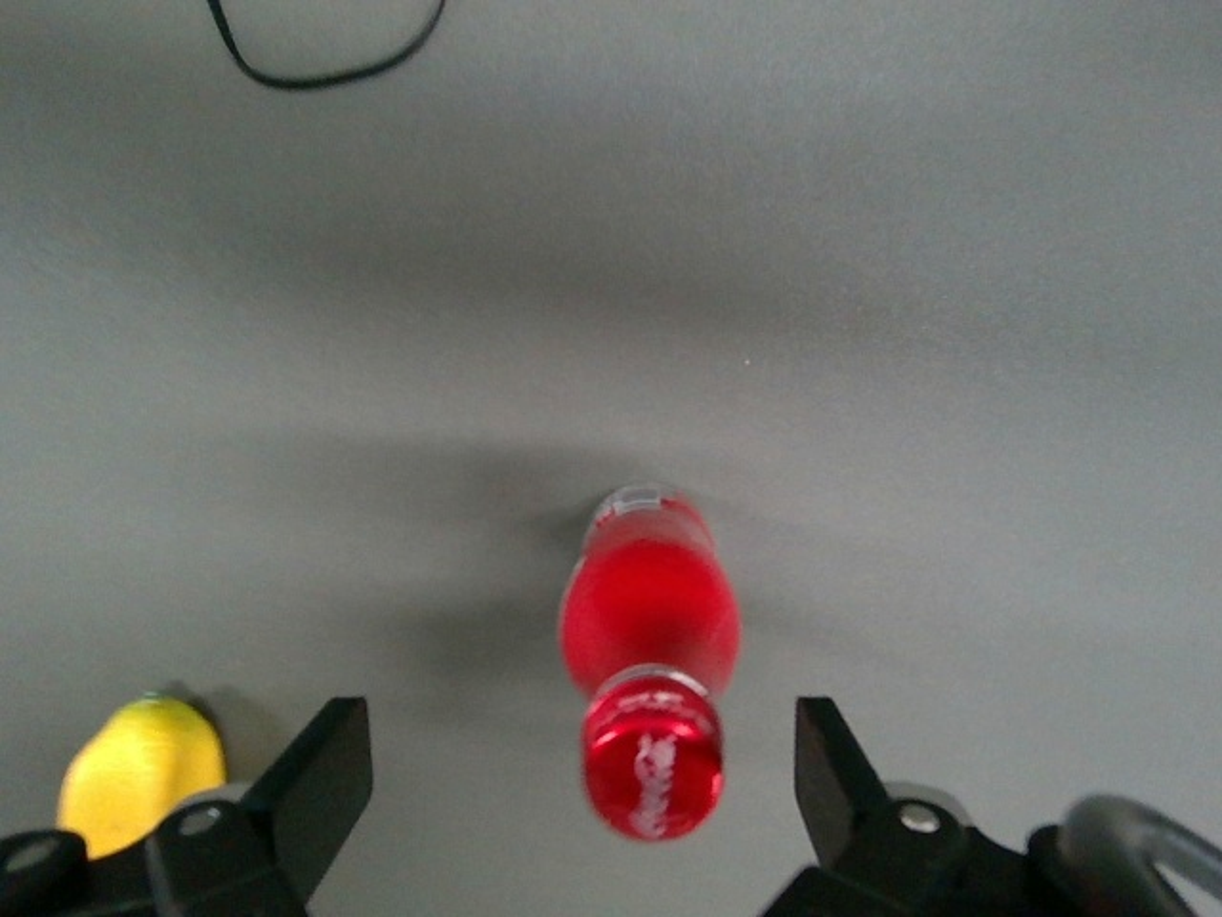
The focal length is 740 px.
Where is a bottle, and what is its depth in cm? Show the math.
Location: (652, 629)
Endpoints: (566, 662), (734, 662)
Span in the image = 734 - 566 = 168 px
True span: about 4.2 cm
Depth = focal length * true span / span in the image = 740 * 4.2 / 168 = 18.5 cm
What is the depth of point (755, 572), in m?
0.31
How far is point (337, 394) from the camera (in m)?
0.30
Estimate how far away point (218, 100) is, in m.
0.29
